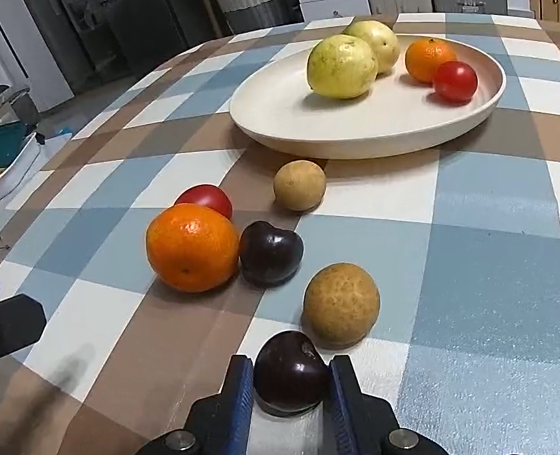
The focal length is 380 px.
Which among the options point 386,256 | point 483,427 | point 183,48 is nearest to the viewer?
point 483,427

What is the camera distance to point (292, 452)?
105mm

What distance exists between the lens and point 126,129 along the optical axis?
1.229ft

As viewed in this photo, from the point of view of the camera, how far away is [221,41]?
561 millimetres

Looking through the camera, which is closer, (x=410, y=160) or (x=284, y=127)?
(x=410, y=160)

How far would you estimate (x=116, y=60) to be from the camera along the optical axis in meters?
2.47

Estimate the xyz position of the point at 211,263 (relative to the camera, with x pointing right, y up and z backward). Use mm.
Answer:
(-28, -14, -151)

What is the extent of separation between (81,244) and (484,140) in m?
0.26

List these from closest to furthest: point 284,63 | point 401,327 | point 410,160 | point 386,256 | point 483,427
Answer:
point 483,427 → point 401,327 → point 386,256 → point 410,160 → point 284,63

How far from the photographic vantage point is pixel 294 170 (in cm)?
17.9

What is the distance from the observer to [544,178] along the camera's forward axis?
0.526 ft

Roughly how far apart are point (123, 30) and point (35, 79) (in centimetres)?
124.8

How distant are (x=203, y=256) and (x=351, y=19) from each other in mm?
456

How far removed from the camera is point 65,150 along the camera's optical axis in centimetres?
40.9

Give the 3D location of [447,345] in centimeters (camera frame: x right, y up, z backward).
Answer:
(5.7, -3.9, -11.7)

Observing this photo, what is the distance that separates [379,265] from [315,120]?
0.439 ft

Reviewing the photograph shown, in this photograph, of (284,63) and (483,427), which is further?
(284,63)

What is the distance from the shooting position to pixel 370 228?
16.8 cm

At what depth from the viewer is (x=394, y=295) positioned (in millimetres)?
138

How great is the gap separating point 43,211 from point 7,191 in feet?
1.70

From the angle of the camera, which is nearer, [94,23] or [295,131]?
[295,131]

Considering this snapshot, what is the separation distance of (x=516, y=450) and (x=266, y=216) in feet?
0.50

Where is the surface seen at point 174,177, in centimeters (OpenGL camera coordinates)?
(-7.2, 3.5, -25.5)
